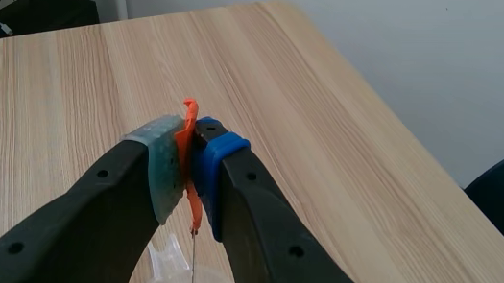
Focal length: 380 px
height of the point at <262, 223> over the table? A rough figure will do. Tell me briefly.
It's 0.34m up.

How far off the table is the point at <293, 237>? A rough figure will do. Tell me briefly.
It's 0.34m up.

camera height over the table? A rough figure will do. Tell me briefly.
It's 0.41m up.

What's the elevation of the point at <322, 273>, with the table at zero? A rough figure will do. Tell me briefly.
Its height is 0.35m.

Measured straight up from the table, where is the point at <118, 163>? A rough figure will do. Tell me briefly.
Its height is 0.33m.

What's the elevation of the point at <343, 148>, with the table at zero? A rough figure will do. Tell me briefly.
It's 0.00m up.

